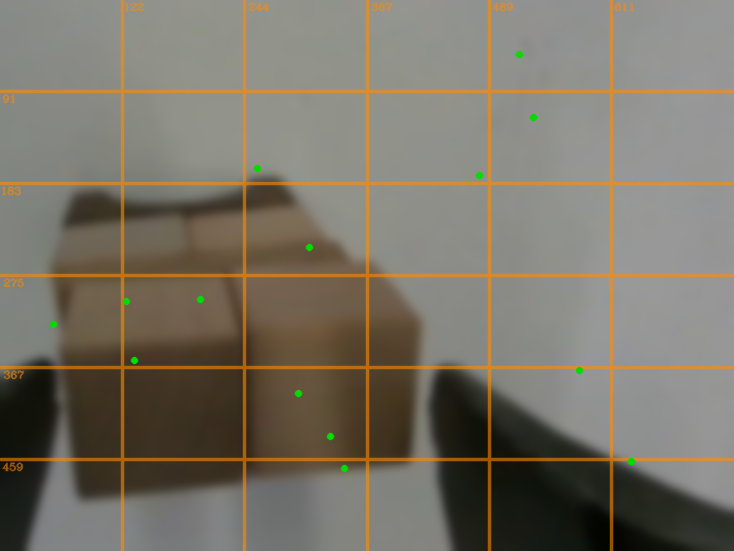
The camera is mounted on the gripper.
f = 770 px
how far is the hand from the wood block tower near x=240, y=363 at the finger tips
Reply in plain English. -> I estimate 2.3 cm.
